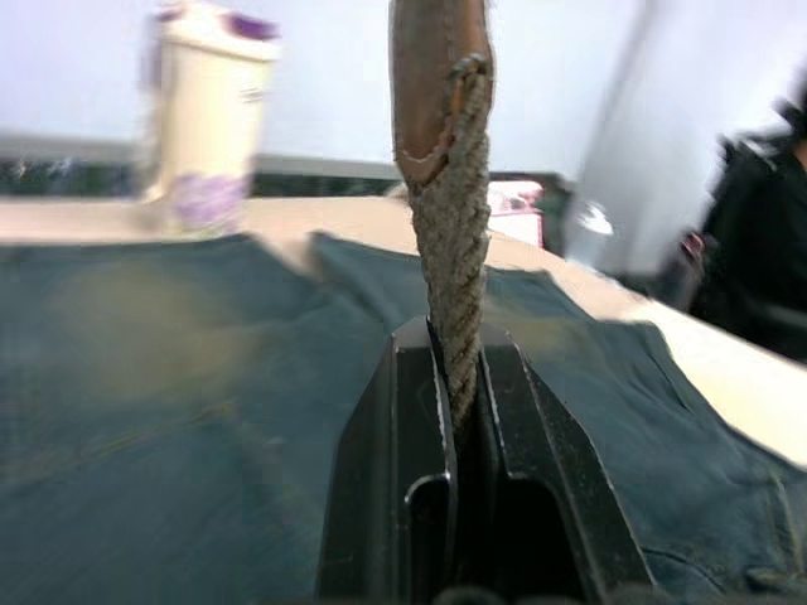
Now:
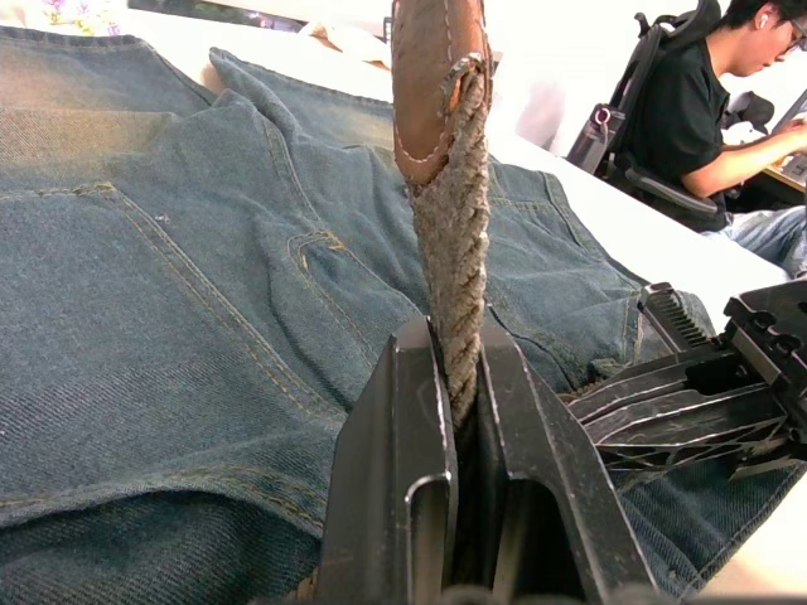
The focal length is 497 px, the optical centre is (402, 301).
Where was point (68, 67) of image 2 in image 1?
[194, 274]
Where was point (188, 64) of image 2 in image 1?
[292, 250]
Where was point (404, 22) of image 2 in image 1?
on the gripper
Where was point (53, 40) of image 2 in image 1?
[184, 249]
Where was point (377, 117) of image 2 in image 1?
hidden
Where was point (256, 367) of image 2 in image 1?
out of view
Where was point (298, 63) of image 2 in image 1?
[387, 228]
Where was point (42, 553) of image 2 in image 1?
out of view
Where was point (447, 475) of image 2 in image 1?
on the gripper
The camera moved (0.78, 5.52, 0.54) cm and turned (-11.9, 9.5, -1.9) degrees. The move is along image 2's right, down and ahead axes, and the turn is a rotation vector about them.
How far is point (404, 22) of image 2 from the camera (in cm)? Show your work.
Same point in image 1: it moves with the camera, so can't triangulate
Estimated depth ≈ 8.4 cm
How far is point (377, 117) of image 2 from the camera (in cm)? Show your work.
Same point in image 1: hidden, so can't triangulate
Estimated depth ≈ 48.0 cm
